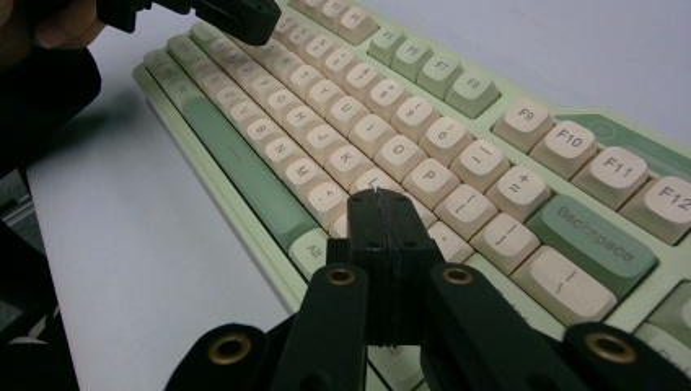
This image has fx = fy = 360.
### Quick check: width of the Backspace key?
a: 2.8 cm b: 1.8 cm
b

